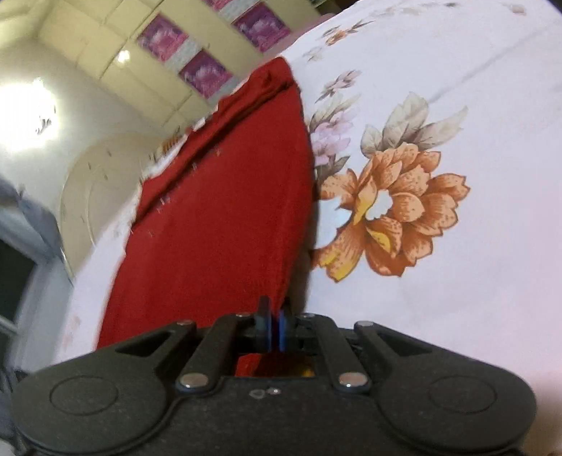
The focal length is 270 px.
How far is point 376,196 from me, looking through this camera?
around 15.7 centimetres
How far into the scene is point 80,98, counting from the camera?
around 177.5 centimetres
Please report the distance between the lens and the floral bedsheet at 444,284.
around 10.5 centimetres
What's the z-distance of the large orange-and-yellow flower at 387,212 from the camera?
around 14.6 centimetres
Which is closer to where the photo was taken from, point 460,317 or point 364,311?
point 460,317
point 97,197 further than 90 centimetres from cam
Reply YES or NO.
YES
